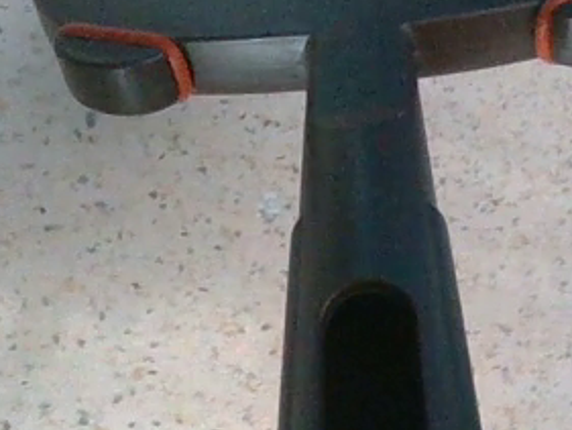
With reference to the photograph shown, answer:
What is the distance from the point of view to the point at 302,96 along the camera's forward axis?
0.295 meters

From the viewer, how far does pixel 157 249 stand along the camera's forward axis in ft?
0.823

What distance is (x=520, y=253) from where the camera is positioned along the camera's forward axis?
32.8 centimetres

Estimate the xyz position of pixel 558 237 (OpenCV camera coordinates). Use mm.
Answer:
(122, 10, 344)

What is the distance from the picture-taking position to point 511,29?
0.145 metres

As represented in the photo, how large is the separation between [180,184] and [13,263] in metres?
0.057

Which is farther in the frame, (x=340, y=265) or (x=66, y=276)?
(x=66, y=276)

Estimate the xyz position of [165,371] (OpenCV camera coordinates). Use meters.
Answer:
(-0.035, 0.046, 0.240)

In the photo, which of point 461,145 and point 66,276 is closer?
point 66,276

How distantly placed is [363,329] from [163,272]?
159 mm

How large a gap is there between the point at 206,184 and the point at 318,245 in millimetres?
162

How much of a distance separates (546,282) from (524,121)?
0.249ft

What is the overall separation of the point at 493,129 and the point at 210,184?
0.142 meters

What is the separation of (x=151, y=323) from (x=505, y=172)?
0.570 feet

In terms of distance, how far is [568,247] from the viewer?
345 mm

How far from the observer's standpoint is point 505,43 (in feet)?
0.482

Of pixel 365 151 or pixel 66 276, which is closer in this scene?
pixel 365 151

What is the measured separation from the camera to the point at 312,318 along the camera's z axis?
0.098 m

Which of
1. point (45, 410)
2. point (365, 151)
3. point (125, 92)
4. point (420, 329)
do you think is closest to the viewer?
point (420, 329)

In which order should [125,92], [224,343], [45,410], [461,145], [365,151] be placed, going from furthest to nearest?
[461,145]
[224,343]
[45,410]
[125,92]
[365,151]

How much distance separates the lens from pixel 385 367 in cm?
9.4

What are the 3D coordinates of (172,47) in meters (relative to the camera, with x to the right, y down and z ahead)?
(-0.021, -0.031, 0.152)

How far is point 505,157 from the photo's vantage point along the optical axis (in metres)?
0.342
